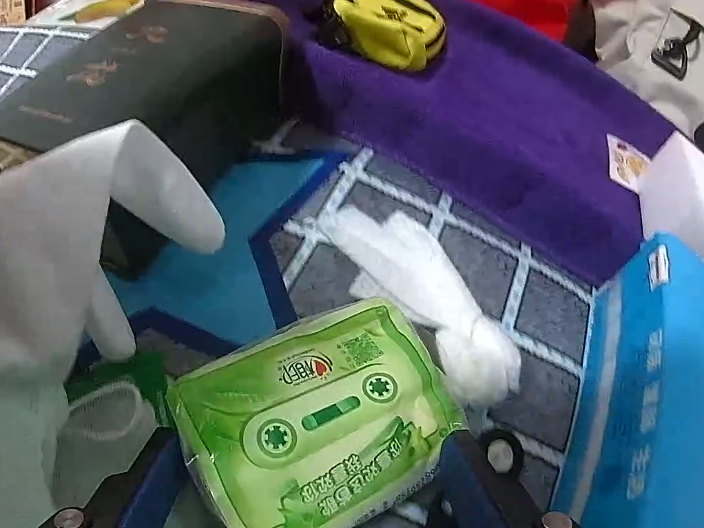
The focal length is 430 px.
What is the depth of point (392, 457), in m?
0.111
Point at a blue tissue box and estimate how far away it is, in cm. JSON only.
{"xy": [657, 410], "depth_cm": 8.9}
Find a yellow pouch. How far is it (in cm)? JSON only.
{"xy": [386, 21], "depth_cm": 20.3}
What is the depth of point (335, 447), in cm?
10.7
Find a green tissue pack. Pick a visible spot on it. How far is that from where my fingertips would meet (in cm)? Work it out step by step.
Where the fingertips would meet: at (316, 441), depth ≈ 12.9 cm
Green tissue pack: at (305, 432), depth ≈ 10.7 cm
Forward = object depth - fingertip depth = 10.7 - 12.9 = -2.2 cm
Right of the fingertips ≈ -0.3 cm
Down from the fingertips ≈ -0.9 cm
Straight-line distance = √(forward² + right² + down²) = √((-2.2)² + (-0.3)² + (-0.9)²) = 2.4 cm
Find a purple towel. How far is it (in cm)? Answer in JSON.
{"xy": [508, 120], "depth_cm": 21.7}
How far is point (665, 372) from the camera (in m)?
0.093
